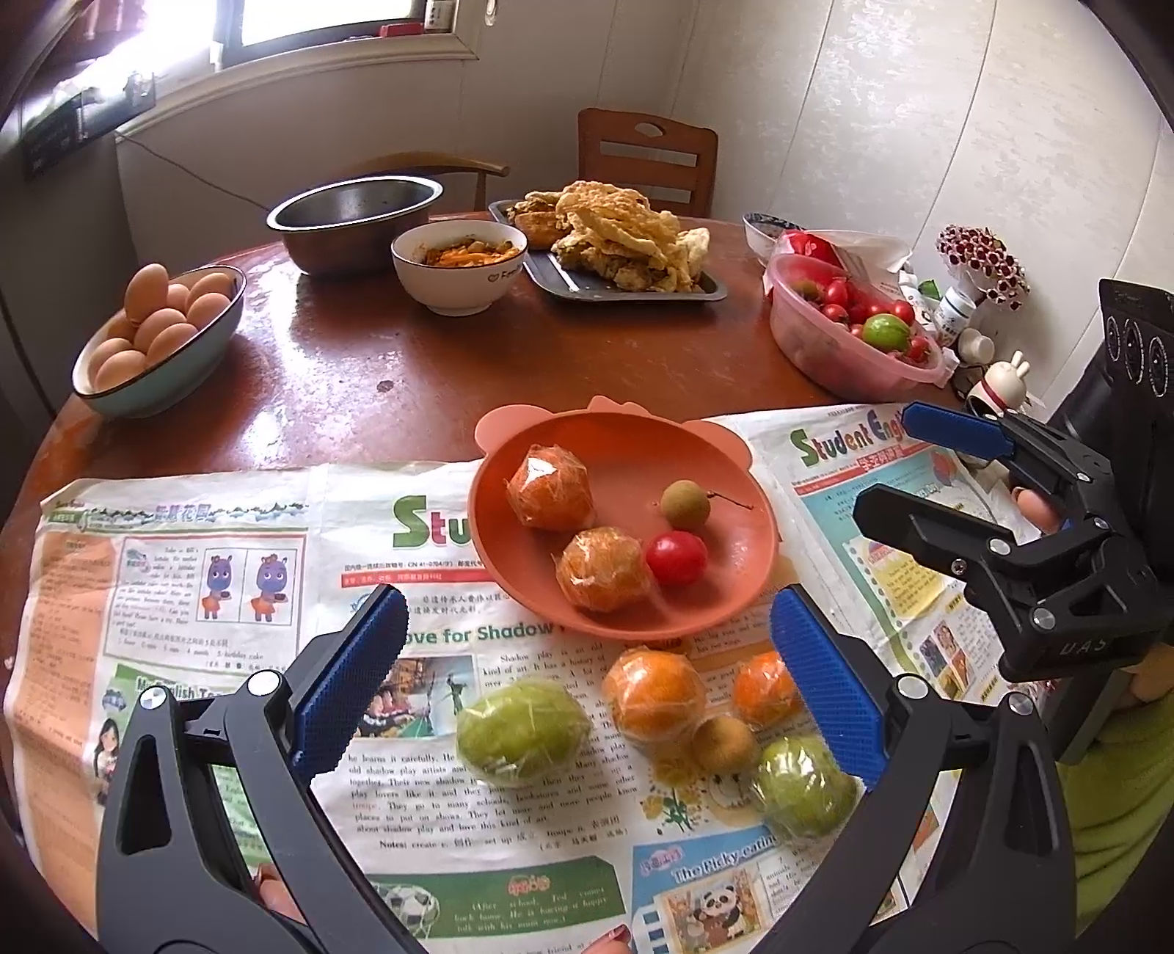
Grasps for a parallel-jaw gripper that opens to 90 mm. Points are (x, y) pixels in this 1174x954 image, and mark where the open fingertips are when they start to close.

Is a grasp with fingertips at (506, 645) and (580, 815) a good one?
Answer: Yes

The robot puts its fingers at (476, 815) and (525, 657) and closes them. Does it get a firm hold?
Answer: Yes

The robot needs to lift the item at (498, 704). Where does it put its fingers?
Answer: [[486, 676], [558, 800]]

